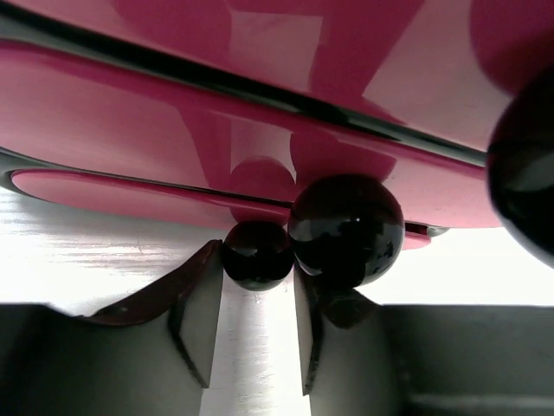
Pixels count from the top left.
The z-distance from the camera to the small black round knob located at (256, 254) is 13 cm.
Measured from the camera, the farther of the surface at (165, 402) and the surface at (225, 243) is the surface at (225, 243).
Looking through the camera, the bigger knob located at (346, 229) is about 8 cm away.
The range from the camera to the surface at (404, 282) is 22 cm.
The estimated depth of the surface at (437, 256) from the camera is 24 cm.
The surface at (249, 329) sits 17 cm from the camera.
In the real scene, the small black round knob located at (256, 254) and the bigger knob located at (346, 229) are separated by 5 cm, point to point.
